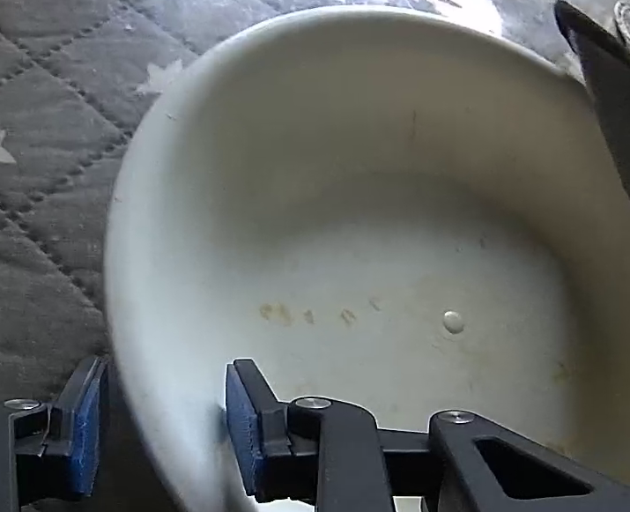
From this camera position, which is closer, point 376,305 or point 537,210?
point 376,305

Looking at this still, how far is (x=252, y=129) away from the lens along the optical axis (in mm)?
203

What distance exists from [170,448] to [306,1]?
23.3 cm

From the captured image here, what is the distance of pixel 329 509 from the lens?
7.7 centimetres

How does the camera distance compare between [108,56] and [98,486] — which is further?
[108,56]

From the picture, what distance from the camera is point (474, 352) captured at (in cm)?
21.1

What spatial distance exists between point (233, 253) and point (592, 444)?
13.7 cm

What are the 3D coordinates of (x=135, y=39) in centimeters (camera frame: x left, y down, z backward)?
(7.1, -8.8, -24.9)

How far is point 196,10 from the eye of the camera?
0.27 meters

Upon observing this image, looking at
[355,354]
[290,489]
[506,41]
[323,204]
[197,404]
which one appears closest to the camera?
[290,489]

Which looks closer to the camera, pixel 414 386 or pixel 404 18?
pixel 414 386

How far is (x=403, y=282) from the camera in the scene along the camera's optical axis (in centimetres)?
21.7

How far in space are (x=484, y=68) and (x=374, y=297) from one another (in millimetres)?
104

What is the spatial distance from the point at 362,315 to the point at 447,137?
0.280 ft

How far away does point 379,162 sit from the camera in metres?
0.24

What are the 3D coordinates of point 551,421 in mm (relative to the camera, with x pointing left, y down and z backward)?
(-81, 55, -206)

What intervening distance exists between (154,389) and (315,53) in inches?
5.21

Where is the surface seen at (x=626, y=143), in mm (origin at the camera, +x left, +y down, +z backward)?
(-104, -34, -197)

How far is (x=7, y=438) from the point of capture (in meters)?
0.08

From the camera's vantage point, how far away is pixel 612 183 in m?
0.24

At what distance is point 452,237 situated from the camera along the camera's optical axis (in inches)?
9.23

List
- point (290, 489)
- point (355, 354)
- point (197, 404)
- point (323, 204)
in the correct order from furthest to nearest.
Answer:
point (323, 204) → point (355, 354) → point (197, 404) → point (290, 489)
